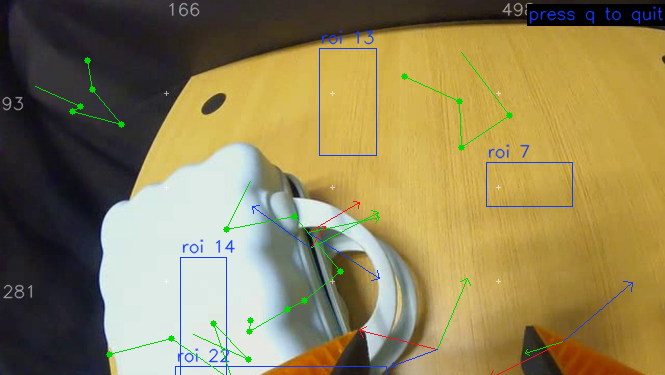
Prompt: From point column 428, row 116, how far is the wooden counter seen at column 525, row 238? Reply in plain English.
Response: About 23.1 centimetres.

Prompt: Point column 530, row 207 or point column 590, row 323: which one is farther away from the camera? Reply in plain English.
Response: Point column 530, row 207, by depth.

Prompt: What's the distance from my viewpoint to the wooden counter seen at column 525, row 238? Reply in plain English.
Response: 30.7 centimetres or so.

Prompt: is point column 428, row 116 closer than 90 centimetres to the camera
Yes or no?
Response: Yes.

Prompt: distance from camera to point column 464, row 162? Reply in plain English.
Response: 38.2 centimetres from the camera.

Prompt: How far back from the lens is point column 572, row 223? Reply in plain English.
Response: About 29.4 centimetres.

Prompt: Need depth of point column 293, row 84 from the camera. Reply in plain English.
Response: Point column 293, row 84 sits about 58.1 centimetres away.

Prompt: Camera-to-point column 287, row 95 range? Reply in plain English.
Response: Approximately 56.8 centimetres.

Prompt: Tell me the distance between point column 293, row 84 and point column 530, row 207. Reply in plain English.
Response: approx 45.8 centimetres

